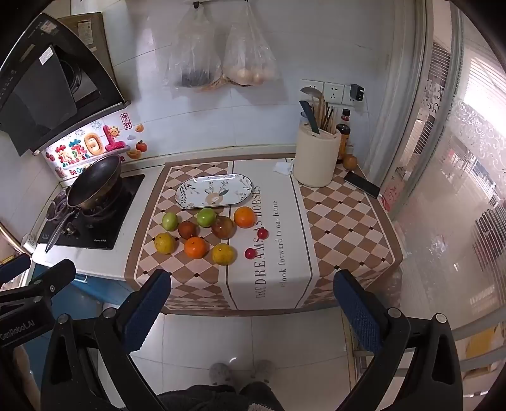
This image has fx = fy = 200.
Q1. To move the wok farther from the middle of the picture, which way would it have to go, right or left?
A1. Left

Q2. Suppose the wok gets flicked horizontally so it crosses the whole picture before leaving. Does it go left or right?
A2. Right

